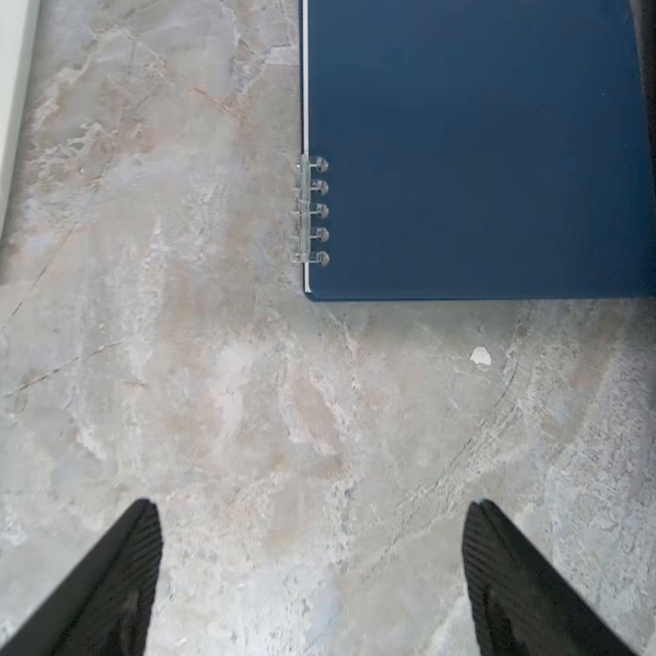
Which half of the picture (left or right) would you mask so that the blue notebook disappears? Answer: right
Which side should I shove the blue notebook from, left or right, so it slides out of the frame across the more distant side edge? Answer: right
